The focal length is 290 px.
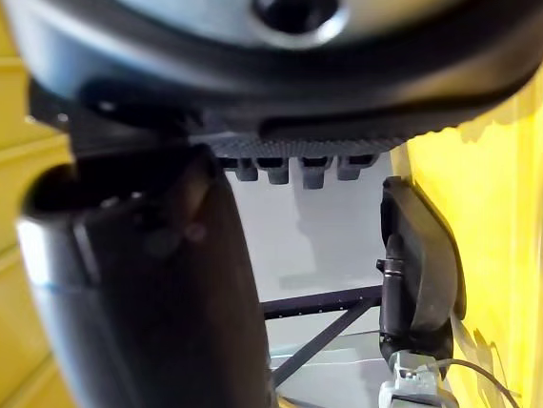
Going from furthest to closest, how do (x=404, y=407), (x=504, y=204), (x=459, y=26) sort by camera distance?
(x=404, y=407) > (x=504, y=204) > (x=459, y=26)

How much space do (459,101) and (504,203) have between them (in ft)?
0.606

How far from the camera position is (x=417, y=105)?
54 millimetres

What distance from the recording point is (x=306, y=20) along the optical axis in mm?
46

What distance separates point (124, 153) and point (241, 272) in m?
0.036

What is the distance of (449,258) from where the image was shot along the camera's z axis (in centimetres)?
32.7

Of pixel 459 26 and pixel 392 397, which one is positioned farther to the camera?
pixel 392 397

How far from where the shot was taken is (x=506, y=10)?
0.046m

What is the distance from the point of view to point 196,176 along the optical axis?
5.6 cm

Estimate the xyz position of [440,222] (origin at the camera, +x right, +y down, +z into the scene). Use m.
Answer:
(0.197, 0.022, 0.335)

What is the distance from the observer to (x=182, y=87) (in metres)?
0.052

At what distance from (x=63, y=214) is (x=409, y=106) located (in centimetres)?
6.2

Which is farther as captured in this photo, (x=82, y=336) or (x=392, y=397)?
(x=392, y=397)

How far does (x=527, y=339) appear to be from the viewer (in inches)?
7.84

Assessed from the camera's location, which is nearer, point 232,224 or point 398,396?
point 232,224

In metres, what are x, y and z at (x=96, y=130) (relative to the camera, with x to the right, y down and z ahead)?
(-0.034, -0.014, 0.056)

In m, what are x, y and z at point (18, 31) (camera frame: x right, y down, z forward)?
(-0.044, -0.030, 0.048)

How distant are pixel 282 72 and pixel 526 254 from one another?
209mm

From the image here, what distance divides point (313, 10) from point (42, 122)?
0.190 ft

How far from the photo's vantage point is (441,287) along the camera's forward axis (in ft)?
1.107

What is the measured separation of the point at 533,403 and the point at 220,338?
11.94 inches

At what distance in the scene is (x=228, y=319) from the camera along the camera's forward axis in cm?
6.3

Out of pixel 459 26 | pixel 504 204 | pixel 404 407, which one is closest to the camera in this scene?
pixel 459 26
